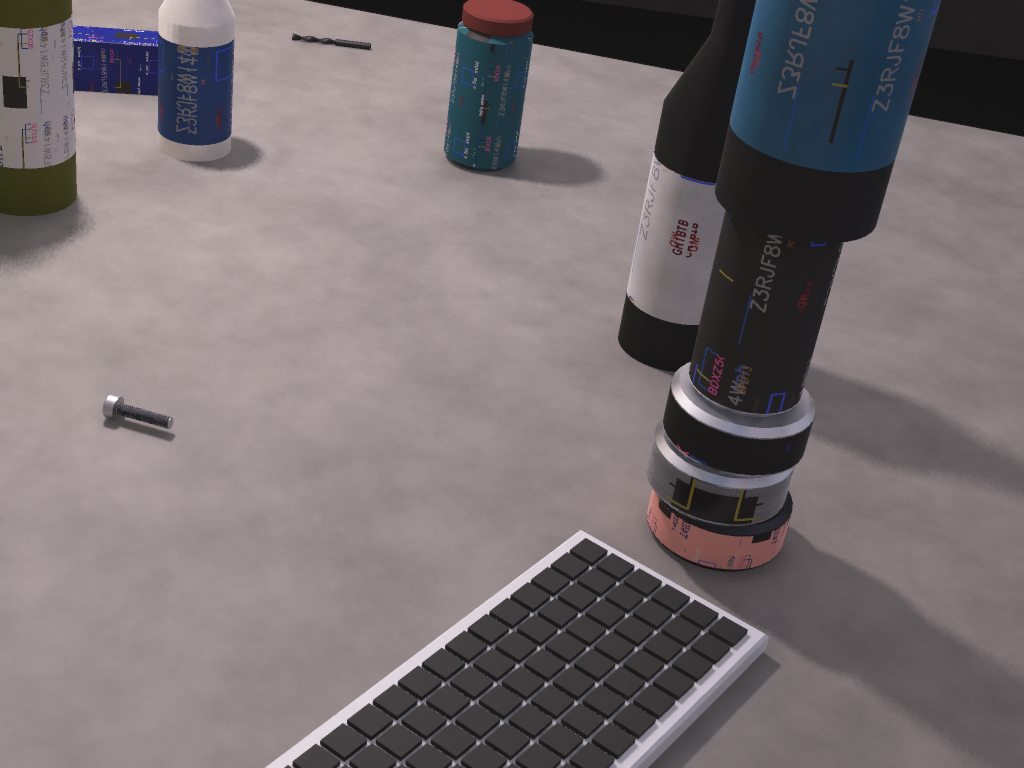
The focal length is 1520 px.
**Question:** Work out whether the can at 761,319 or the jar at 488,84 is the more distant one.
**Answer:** The jar.

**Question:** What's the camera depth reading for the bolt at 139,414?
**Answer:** 951 millimeters.

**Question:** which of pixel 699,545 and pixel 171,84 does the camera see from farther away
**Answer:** Pixel 171,84.

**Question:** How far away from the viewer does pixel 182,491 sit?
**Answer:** 907 millimeters.

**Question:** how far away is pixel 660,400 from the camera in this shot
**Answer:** 1063 millimeters.

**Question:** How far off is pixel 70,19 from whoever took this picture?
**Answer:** 1120 millimeters.

